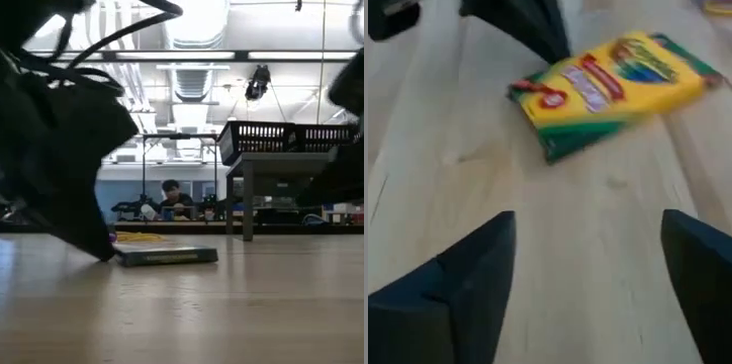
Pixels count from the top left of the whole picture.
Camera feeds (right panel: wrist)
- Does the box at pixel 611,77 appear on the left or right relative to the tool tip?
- Right
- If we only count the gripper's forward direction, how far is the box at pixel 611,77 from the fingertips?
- Around 0.13 m
